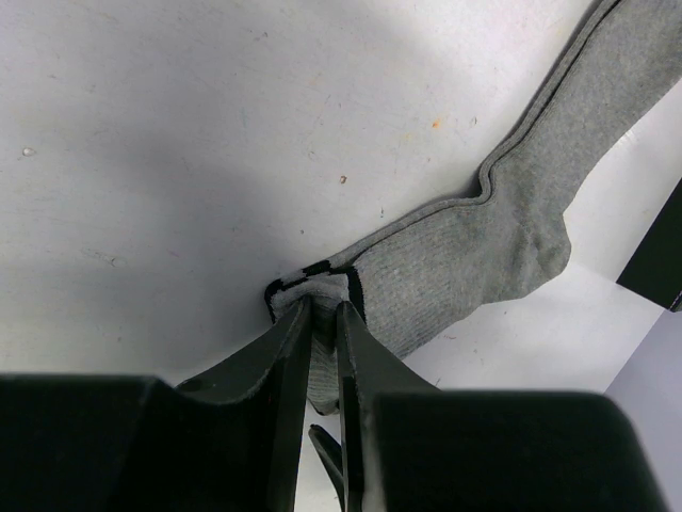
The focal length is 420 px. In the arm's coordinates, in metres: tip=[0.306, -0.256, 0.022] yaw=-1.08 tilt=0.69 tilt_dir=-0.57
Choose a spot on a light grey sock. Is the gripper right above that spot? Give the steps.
Light grey sock: at (460, 255)
Spot straight below the gripper: (318, 303)
Error right in the image ≈ 0.077 m
Error up in the image ≈ -0.006 m (measured in the arm's xy plane; from this camera angle, the point appears above the landing spot)
Image right, in the arm's axes = (cos(yaw), sin(yaw)) = (cos(-1.08), sin(-1.08)) = (0.471, -0.882)
Image up, in the arm's axes = (-sin(yaw), cos(yaw)) = (0.882, 0.471)
Move = error right · image right + error up · image up = 0.077 · (0.471, -0.882) + (-0.006) · (0.882, 0.471) = (0.031, -0.071) m
Target = tip + move = (0.306, -0.256) + (0.031, -0.071) = (0.337, -0.327) m
Length of the move = √(0.031² + (-0.071)²) = 0.077 m
Lined up (within 0.02 m)? 0.077 ≥ 0.02, so no
